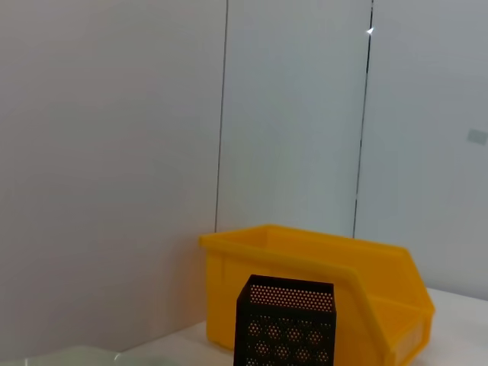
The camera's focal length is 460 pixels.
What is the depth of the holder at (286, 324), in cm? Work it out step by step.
Real span: about 7.0 cm
Edge pixels: (235, 319), (335, 323)
Apparent span = sqrt((335 - 235)^2 + (323 - 319)^2) = 100 px
Distance from the camera = focal length * real span / apparent span = 460 * 7.0 / 100 = 32.2 cm
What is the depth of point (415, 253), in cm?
82.8
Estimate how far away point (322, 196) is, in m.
0.802
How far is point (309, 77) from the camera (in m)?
0.733
